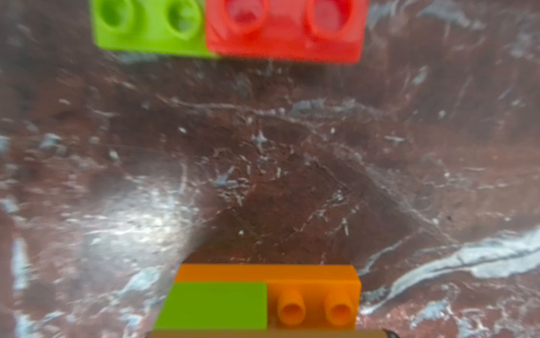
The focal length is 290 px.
**Question:** Compute the depth difference, the surface at (x=63, y=327) minus the surface at (x=520, y=60). I need it in centimeters. Reply in plain English.
**Answer:** The surface at (x=63, y=327) is 2.4 cm farther back.

**Question:** Depth estimate for the surface at (x=430, y=298), please. I need it in centimeters. Reply in plain English.
**Answer:** Its depth is about 11.2 cm.

**Question:** how about the surface at (x=437, y=176), is it farther than 20 cm from the camera
**Answer:** no

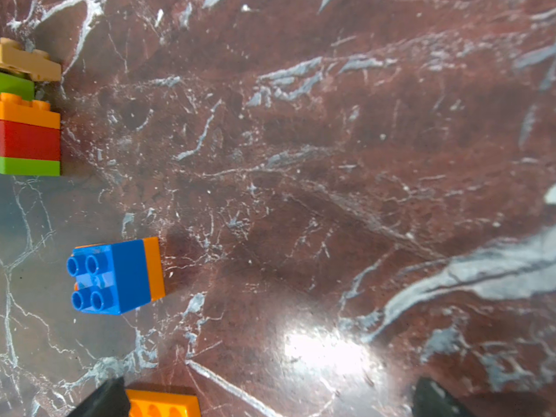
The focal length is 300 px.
**Question:** Compute the depth difference, the surface at (x=163, y=339) minus the surface at (x=353, y=20). I need it in centimeters. Reply in plain English.
**Answer:** The surface at (x=163, y=339) is 5.1 cm farther back.

**Question:** Depth estimate for the surface at (x=180, y=359), please. I need it in centimeters. Reply in plain English.
**Answer:** Its depth is about 16.1 cm.

**Question:** how about the surface at (x=335, y=411), is it farther than 22 cm from the camera
**Answer:** no

